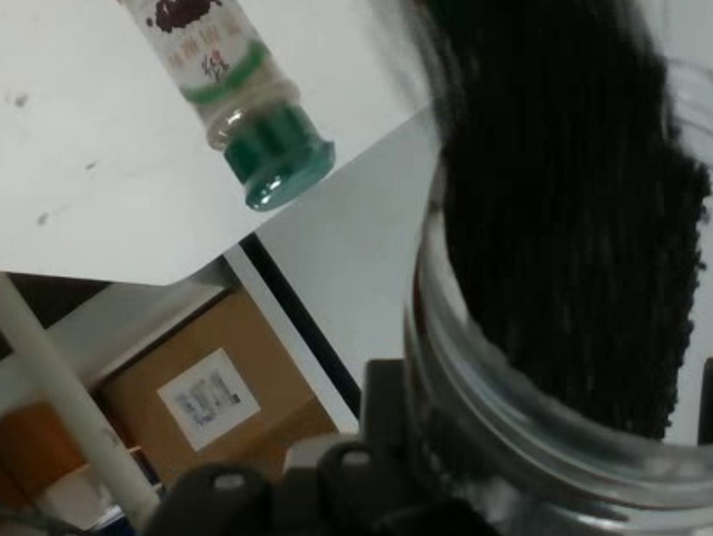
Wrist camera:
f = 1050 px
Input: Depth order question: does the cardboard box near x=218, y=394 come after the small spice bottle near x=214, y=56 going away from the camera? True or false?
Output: True
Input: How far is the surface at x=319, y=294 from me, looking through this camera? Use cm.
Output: Seen from the camera, the surface at x=319, y=294 lies at a depth of 105.7 centimetres.
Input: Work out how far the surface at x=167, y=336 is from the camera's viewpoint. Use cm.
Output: The distance from the camera to the surface at x=167, y=336 is 137.0 centimetres.
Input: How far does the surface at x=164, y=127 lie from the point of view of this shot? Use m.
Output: From the lens, the surface at x=164, y=127 is about 0.544 metres away.
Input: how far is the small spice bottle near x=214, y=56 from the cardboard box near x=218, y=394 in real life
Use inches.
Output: The small spice bottle near x=214, y=56 lies at a distance from the cardboard box near x=218, y=394 of about 40.0 inches.
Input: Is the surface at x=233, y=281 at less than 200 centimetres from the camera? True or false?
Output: True
